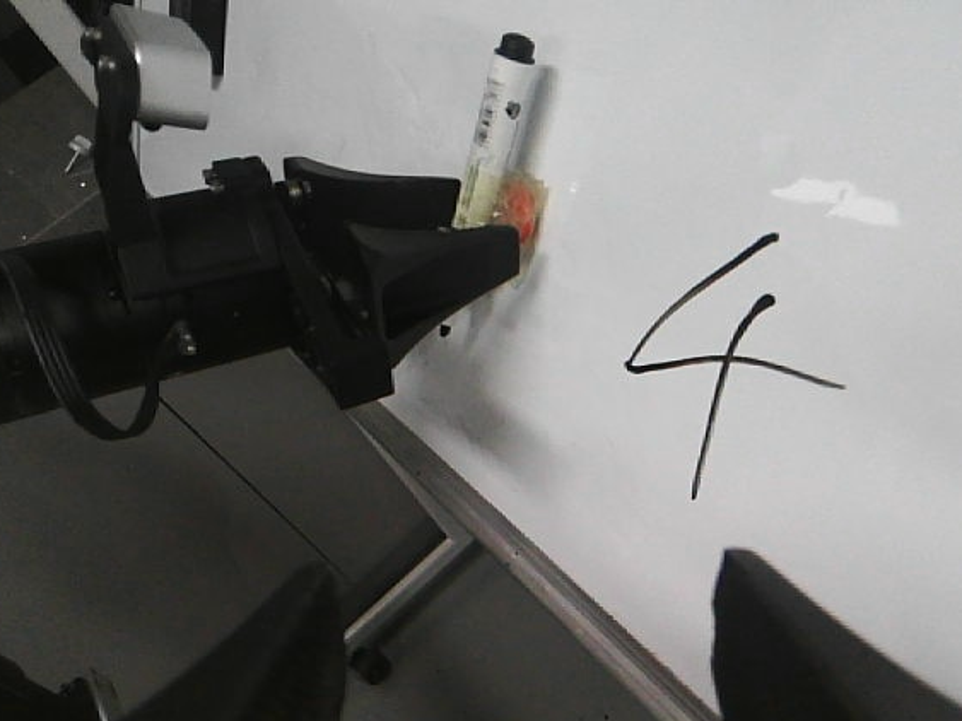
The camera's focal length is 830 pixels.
> How far is the fingertip position from the marker?
(A) 5.5 inches
(B) 9.8 inches
B
